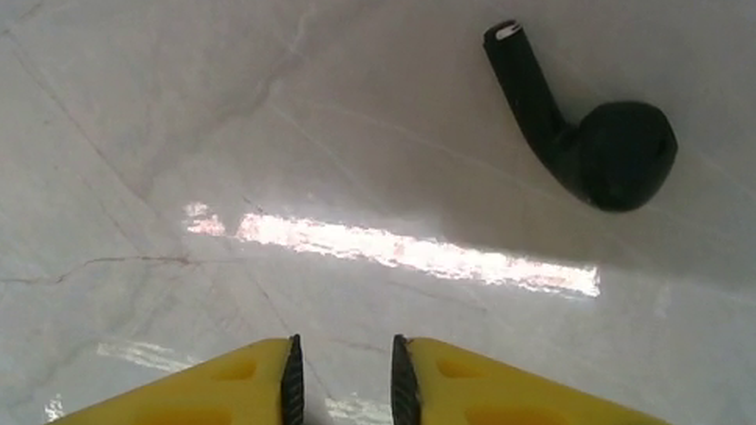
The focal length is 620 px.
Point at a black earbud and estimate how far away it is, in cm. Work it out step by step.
Location: (613, 158)
Edge pixels: (497, 79), (664, 180)
Size in pixels = √((664 − 497)² + (180 − 79)²) = 195 px
Real size ≈ 2.8 cm
Distance from the camera = focal length × real size / size in pixels = 620 × 2.8 / 195 = 8.9 cm
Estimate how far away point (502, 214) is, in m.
0.104
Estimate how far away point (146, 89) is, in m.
0.116
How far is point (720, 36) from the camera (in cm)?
8.4
